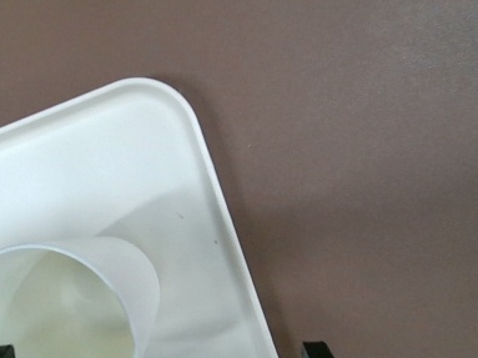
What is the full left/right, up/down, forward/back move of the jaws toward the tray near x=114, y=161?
left 2.9 cm, up 5.6 cm and forward 10.0 cm
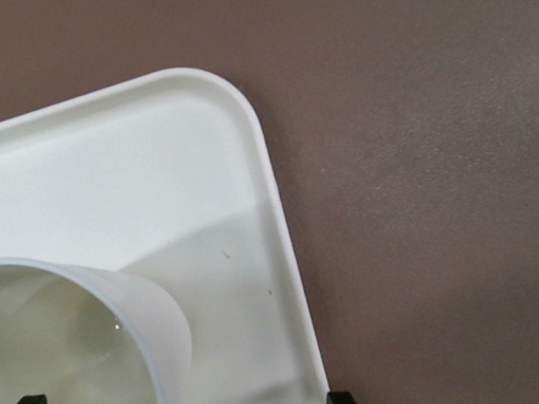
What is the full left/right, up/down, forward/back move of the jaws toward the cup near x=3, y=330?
left 6.1 cm, up 2.7 cm and back 0.4 cm
